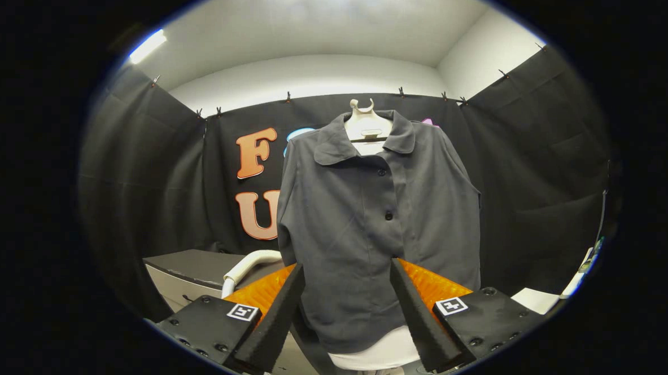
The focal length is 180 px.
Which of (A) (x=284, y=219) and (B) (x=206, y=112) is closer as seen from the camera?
(A) (x=284, y=219)

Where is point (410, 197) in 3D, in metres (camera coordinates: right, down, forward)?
(0.162, 0.023, 0.366)

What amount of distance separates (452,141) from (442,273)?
1.153 metres

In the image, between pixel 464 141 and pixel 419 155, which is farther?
pixel 464 141

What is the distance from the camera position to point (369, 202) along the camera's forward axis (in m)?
0.365

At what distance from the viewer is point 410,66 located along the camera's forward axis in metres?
1.459

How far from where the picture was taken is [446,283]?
0.285ft

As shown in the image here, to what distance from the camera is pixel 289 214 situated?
1.126 ft

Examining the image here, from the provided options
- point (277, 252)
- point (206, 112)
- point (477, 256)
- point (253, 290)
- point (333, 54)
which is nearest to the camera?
point (253, 290)

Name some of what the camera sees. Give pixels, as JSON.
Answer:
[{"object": "pale hanger", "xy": [366, 127]}, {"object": "grey cabinet", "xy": [188, 269]}]

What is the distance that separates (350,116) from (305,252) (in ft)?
1.317

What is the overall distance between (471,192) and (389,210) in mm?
199

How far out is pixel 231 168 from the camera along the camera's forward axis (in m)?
1.143

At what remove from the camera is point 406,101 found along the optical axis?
3.842 ft

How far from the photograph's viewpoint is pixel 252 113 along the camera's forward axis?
122.6 centimetres

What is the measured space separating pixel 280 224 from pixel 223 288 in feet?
0.777

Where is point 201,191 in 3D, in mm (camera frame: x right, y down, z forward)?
(-938, 28, 1059)

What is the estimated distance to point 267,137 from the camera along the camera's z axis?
1173mm
